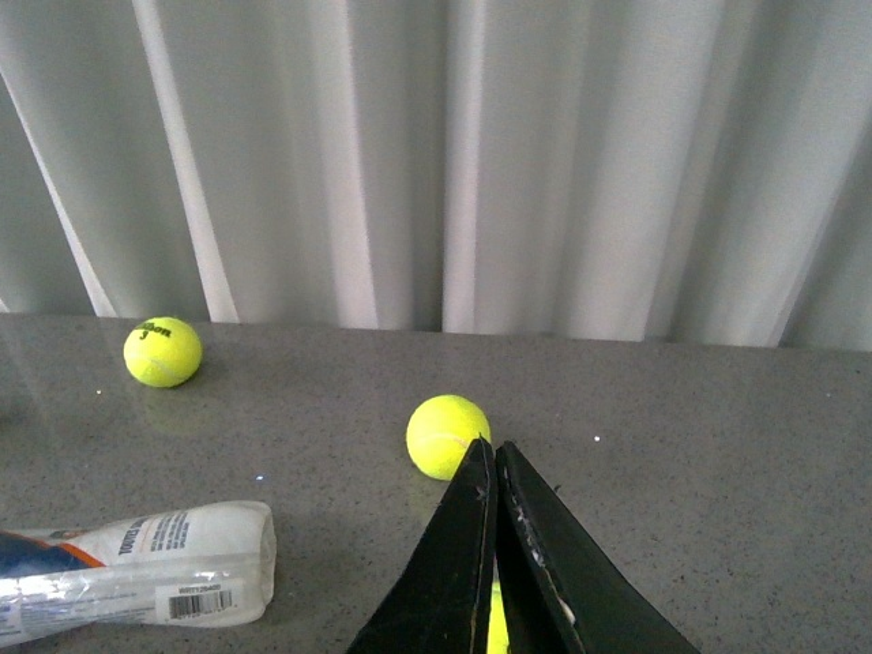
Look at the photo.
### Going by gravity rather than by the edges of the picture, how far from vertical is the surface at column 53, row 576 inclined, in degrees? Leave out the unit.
61

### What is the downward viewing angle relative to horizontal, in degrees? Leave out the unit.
30

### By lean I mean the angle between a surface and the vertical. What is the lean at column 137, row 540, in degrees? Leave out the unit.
85

